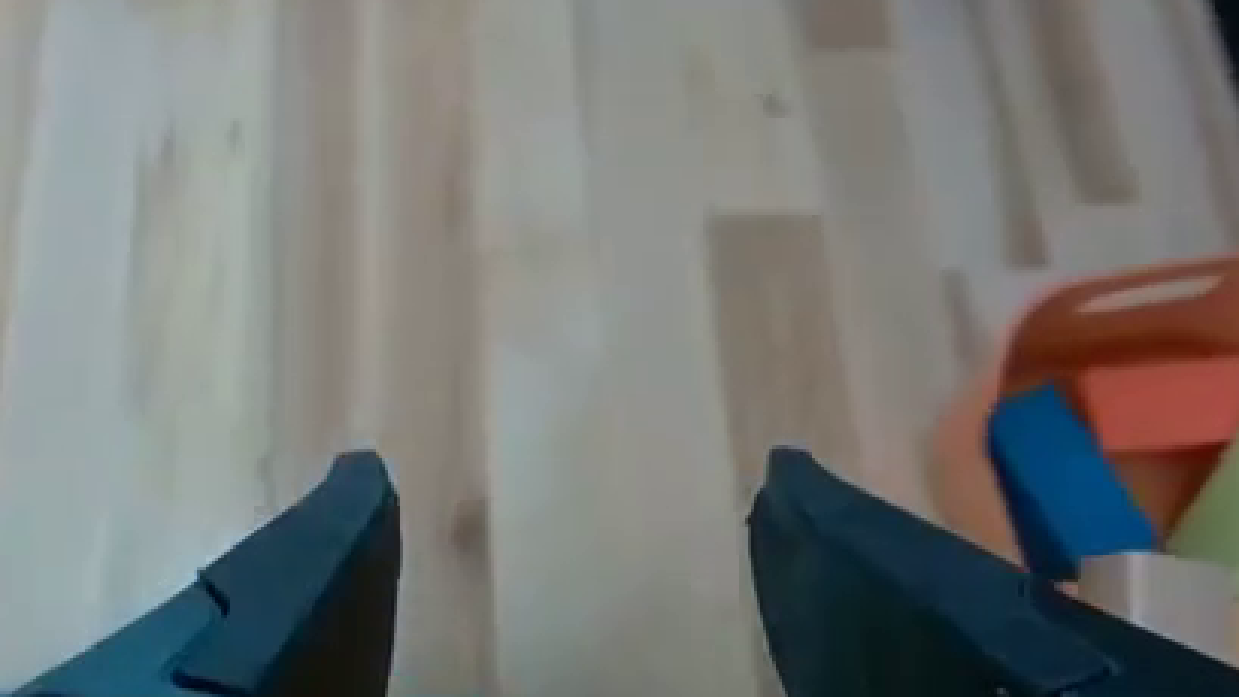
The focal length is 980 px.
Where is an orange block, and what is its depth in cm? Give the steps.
Location: (1161, 404)
Edges: (1169, 363), (1176, 450)
Span in the image = √((1176 - 1169)² + (450 - 363)²) = 87 px
Real span ≈ 3.0 cm
Depth = focal length · real span / span in the image = 980 · 3.0 / 87 = 33.8 cm
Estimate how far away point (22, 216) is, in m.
0.373
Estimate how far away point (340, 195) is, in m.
0.380
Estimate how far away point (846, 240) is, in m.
0.380
